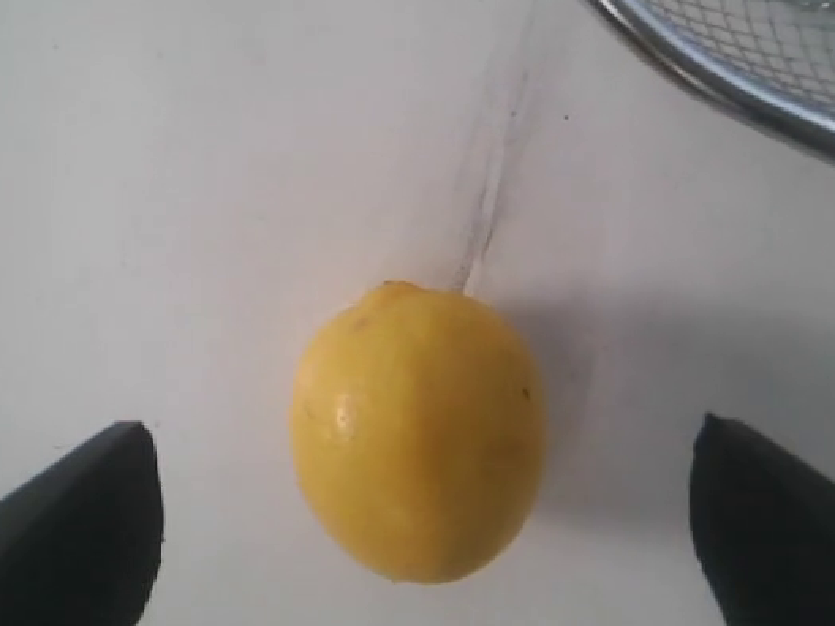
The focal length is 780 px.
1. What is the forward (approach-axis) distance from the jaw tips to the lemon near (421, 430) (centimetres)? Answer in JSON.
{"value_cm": 2.8}
